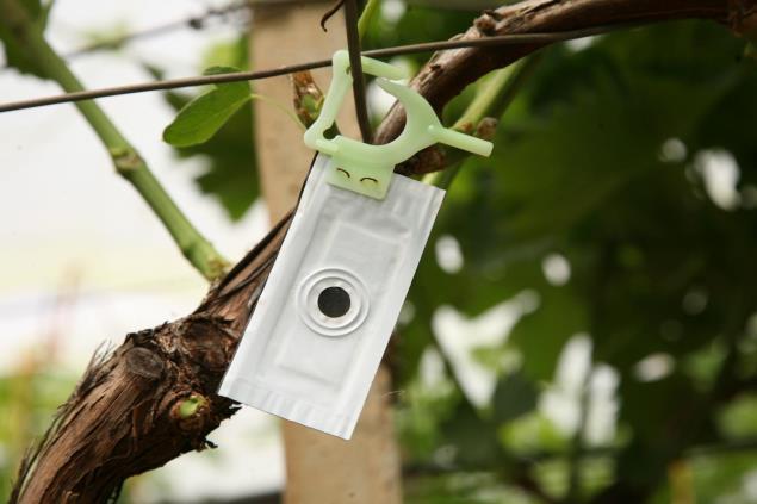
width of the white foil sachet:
5 cm
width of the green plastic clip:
7 cm
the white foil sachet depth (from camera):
64 cm
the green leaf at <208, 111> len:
4 cm
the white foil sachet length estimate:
10 cm
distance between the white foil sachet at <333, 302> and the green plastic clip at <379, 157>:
6 cm
